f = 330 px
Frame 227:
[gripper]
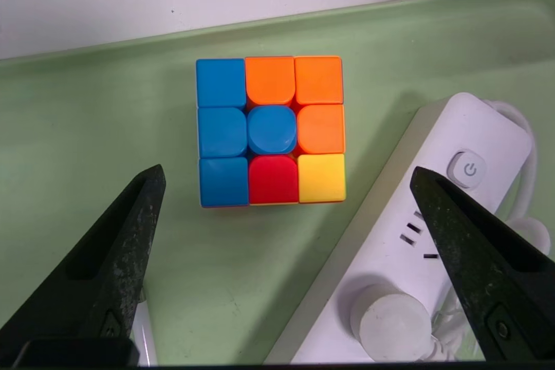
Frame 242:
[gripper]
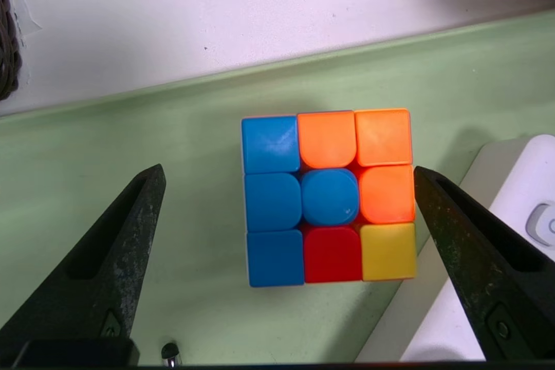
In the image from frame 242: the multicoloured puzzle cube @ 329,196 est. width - 5.5 cm
